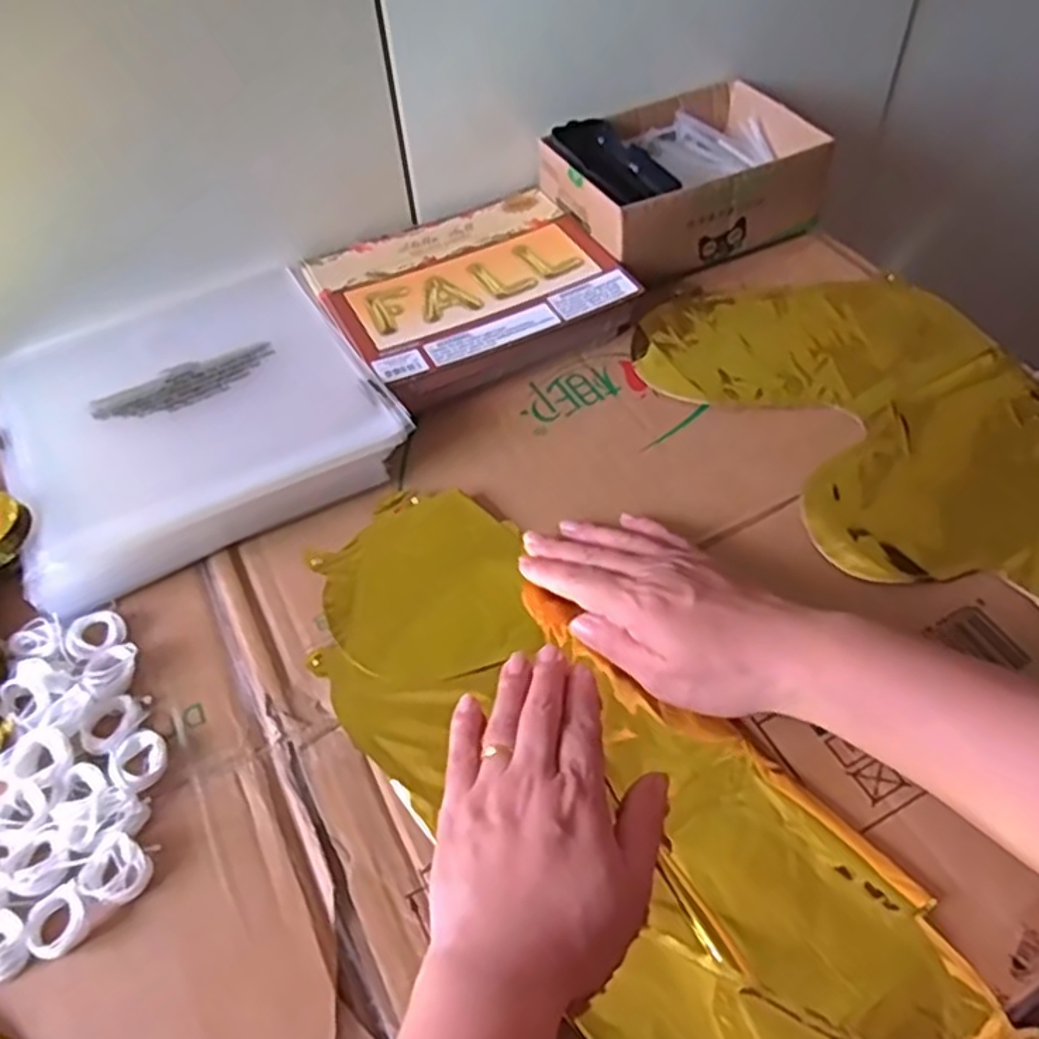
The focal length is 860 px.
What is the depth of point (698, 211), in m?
0.636
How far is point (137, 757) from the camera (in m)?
0.407
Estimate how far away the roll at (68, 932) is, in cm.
36.3
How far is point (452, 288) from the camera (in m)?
0.599
